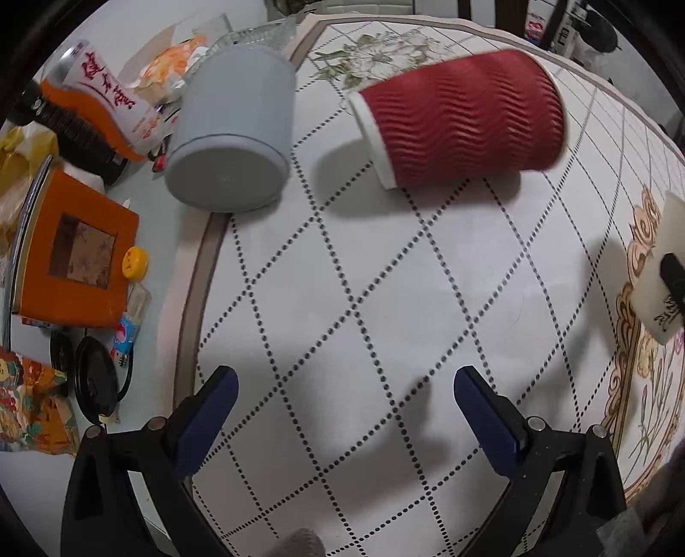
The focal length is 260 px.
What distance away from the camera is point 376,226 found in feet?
0.51

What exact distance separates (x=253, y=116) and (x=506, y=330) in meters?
0.18

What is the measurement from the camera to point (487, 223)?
0.472 feet

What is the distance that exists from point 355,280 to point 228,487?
0.17m

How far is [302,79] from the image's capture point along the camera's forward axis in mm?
193

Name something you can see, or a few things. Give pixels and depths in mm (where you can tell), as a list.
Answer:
- orange box (73, 253)
- red ribbed cup (463, 116): 93 mm
- grey cup (231, 133): 102 mm

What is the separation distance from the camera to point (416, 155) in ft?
0.36

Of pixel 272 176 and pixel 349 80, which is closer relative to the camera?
pixel 272 176

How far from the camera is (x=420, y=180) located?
127 mm

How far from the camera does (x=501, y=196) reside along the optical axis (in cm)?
14.5

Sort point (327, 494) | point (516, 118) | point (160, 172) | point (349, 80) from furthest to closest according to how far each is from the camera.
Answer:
1. point (160, 172)
2. point (349, 80)
3. point (327, 494)
4. point (516, 118)

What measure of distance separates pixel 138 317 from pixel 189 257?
0.08 meters

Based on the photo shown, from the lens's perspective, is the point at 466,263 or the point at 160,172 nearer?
the point at 466,263

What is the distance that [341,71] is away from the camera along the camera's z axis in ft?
0.61

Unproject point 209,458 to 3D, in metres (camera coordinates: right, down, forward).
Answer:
(-0.098, 0.122, 0.143)

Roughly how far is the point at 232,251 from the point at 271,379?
0.289ft

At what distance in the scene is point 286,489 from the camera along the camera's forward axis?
133mm

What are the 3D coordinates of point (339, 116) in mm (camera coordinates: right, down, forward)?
(-4, -138, 176)
